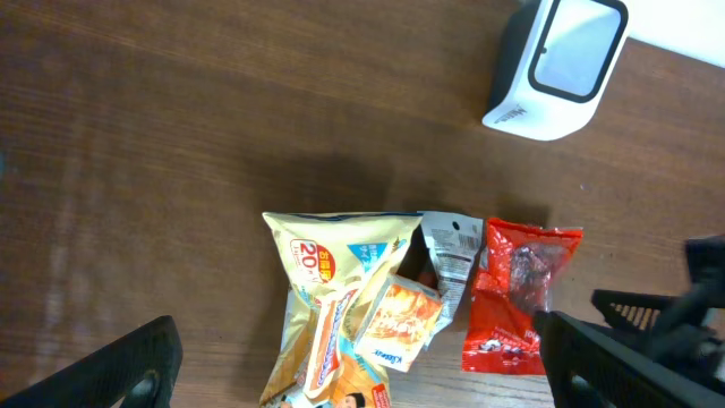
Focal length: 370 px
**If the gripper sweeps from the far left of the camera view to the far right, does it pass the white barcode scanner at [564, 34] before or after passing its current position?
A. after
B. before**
A

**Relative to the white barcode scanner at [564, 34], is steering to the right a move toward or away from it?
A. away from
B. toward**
B

